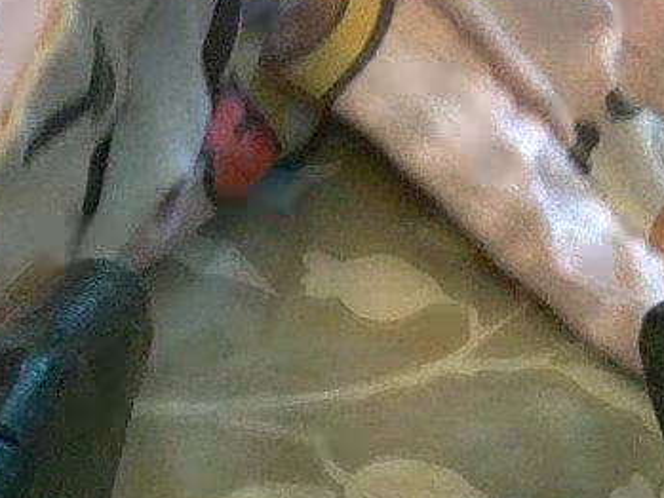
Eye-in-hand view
The surface at (166, 483) and the surface at (225, 457) are 0.017 m apart.
distance from the surface at (364, 367) to the surface at (206, 69) is roughly 0.090 m
By my estimate, the surface at (364, 367) is 0.211 m from the camera.
In camera coordinates, the surface at (548, 149) has a depth of 0.224 m.
The depth of the surface at (206, 69) is 0.199 m.
The camera depth at the surface at (166, 483) is 0.199 m.
The surface at (337, 402) lies at roughly 0.207 m from the camera.
